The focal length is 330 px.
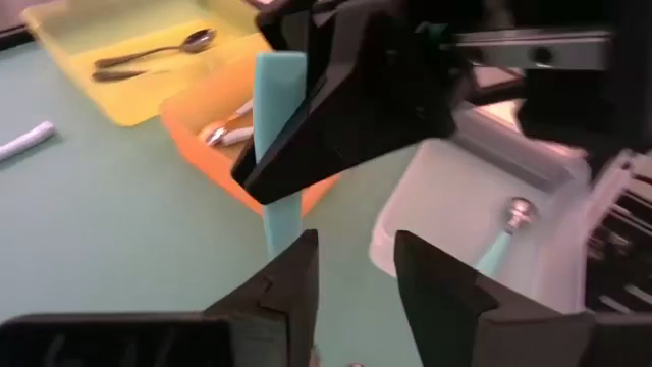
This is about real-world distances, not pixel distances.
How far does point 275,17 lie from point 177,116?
0.235 meters

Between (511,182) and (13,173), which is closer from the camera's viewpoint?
(13,173)

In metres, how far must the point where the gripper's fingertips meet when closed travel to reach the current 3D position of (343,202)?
0.274

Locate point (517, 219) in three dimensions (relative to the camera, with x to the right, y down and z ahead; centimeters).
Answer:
(23.2, 4.1, 40.4)

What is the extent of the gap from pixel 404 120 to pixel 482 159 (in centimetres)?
38.2

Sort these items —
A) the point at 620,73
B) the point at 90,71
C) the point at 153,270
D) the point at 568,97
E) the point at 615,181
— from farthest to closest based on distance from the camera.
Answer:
1. the point at 90,71
2. the point at 615,181
3. the point at 153,270
4. the point at 568,97
5. the point at 620,73

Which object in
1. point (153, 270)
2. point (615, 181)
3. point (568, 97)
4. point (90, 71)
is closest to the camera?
point (568, 97)

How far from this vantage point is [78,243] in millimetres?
305

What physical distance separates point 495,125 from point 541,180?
0.096 m

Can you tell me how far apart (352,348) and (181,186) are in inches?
9.56

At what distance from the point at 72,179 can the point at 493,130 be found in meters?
0.512

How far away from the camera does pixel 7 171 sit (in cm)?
33.5

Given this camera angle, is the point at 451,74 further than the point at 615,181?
No

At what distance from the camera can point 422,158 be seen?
44.6 cm

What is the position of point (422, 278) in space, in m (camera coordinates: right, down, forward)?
(0.023, 0.023, 0.082)

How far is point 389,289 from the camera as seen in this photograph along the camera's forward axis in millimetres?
329

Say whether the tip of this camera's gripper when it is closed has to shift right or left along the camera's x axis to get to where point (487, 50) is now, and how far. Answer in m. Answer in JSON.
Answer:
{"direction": "right", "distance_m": 0.039}

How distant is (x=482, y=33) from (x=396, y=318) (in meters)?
0.272

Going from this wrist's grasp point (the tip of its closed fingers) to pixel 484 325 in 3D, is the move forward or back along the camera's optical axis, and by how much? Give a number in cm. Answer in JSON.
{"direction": "back", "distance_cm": 5.3}

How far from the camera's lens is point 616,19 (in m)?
0.078

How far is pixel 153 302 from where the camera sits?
28.5cm

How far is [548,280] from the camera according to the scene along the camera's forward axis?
0.363 metres

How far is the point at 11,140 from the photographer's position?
360 mm

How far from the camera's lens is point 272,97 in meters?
0.117

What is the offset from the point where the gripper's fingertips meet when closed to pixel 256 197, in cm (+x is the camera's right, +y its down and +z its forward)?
(-3.7, -1.5, 1.3)

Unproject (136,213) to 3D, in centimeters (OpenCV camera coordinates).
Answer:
(-19.6, 2.7, 33.3)
